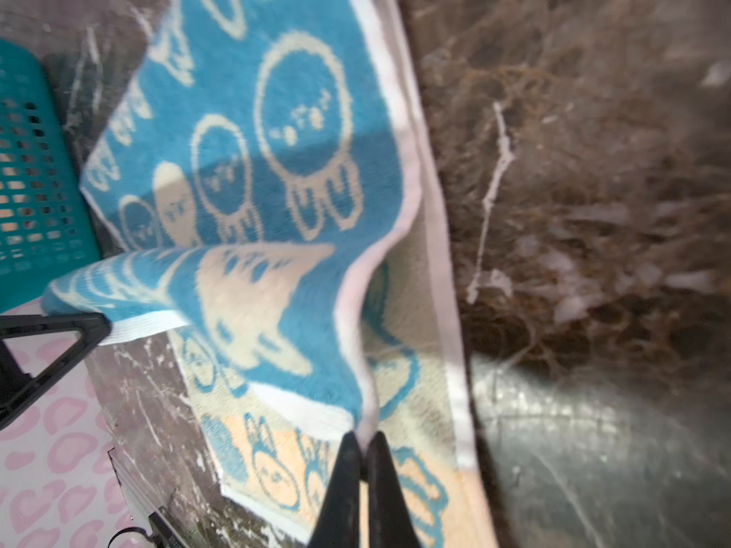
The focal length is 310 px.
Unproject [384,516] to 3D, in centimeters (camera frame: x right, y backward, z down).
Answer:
(0.4, -6.2, 4.6)

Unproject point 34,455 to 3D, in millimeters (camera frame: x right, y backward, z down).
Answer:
(-605, -552, 310)

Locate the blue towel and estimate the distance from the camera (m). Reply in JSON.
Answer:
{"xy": [280, 166], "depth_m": 0.126}

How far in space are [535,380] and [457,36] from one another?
97 mm

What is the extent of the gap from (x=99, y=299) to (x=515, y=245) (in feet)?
0.773

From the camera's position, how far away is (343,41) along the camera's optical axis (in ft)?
0.317

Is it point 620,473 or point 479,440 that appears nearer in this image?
point 620,473

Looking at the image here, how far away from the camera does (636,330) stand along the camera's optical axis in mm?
79

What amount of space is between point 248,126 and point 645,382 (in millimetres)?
157

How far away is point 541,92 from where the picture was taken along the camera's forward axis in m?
0.078

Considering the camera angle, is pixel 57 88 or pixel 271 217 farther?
pixel 57 88

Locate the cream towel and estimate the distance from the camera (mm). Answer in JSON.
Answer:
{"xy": [285, 474], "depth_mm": 200}

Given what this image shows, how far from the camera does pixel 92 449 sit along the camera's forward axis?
61.7cm

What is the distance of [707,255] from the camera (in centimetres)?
6.8

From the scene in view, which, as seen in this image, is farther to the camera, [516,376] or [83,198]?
[83,198]

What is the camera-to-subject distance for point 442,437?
11.9cm

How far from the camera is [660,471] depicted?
83 mm

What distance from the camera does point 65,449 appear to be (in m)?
0.584

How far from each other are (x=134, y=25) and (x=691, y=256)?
0.268 metres
